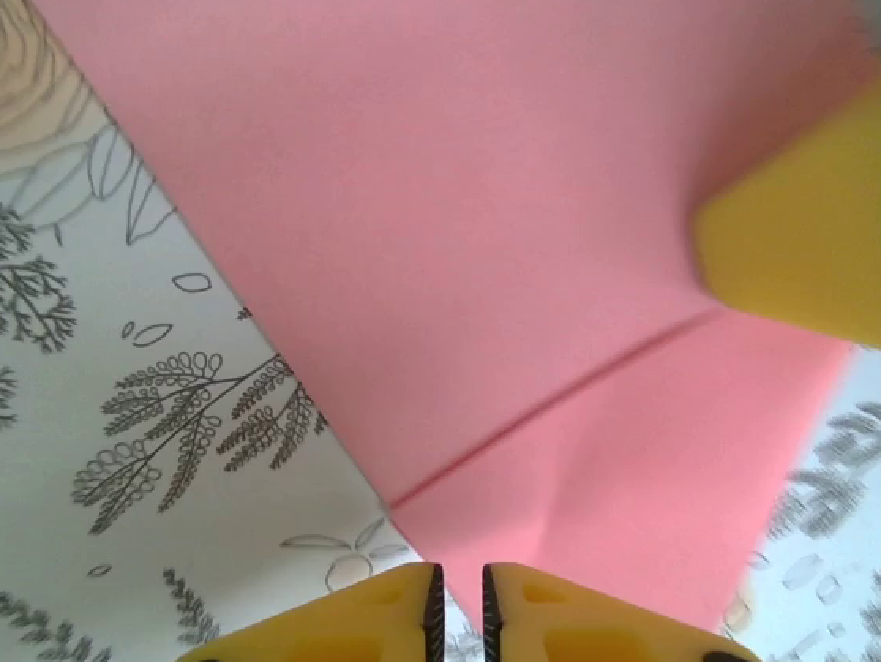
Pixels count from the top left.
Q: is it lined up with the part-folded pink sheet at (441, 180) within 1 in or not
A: no
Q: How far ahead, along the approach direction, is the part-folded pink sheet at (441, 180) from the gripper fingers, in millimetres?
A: 41
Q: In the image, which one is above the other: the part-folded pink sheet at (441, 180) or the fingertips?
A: the part-folded pink sheet at (441, 180)
